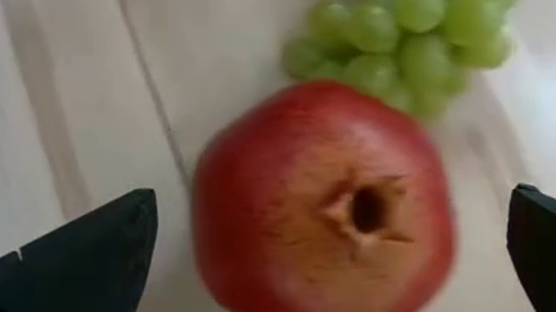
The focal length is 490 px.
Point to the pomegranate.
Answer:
(327, 221)

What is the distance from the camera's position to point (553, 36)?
0.783ft

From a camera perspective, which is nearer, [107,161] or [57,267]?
[57,267]

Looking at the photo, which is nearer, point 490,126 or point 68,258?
point 68,258

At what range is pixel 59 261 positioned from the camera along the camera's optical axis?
74 millimetres

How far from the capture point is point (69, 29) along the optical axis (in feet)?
0.654

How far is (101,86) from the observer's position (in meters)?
0.196

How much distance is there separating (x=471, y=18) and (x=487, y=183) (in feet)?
0.248

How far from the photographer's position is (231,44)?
209mm

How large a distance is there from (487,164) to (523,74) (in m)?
0.052

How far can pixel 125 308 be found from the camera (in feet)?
0.307

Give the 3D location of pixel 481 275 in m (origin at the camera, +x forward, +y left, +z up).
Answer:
(0.201, -0.084, -0.049)

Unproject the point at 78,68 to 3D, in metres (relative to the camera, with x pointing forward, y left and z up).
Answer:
(0.196, 0.079, 0.035)

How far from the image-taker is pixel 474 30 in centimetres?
17.5

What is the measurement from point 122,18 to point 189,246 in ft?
0.322

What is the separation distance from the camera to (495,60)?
184 mm

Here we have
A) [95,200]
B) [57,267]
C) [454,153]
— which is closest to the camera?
[57,267]

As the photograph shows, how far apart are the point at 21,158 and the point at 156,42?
0.068 m
